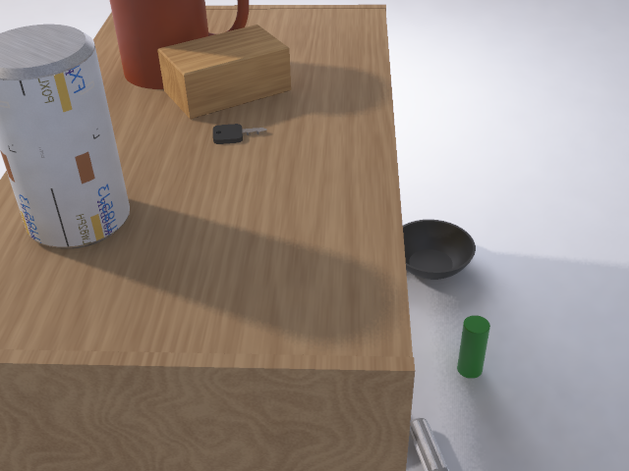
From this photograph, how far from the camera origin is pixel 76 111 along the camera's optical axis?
16.31 inches

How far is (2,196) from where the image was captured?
514mm

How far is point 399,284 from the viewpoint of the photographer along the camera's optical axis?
43.5cm

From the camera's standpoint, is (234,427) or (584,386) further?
(584,386)

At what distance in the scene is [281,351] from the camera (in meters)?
0.396

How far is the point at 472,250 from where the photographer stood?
2.929ft

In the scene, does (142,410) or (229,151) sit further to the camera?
(229,151)

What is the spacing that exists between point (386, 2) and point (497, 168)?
25.73 inches

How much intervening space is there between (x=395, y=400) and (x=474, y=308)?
0.482 meters

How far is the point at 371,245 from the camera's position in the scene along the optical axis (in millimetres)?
464

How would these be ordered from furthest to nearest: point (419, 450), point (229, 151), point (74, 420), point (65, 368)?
point (419, 450)
point (229, 151)
point (74, 420)
point (65, 368)

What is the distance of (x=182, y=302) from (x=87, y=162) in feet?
0.323

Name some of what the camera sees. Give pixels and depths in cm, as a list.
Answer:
- bowl (436, 248): 93.7 cm
- key (234, 133): 56.6 cm

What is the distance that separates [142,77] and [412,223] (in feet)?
1.381

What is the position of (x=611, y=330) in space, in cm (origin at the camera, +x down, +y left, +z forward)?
(10.5, -32.8, 82.7)

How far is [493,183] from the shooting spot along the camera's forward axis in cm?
105.4

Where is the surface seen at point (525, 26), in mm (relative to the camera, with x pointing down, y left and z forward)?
(-413, -415, 1480)

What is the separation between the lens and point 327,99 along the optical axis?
2.011ft
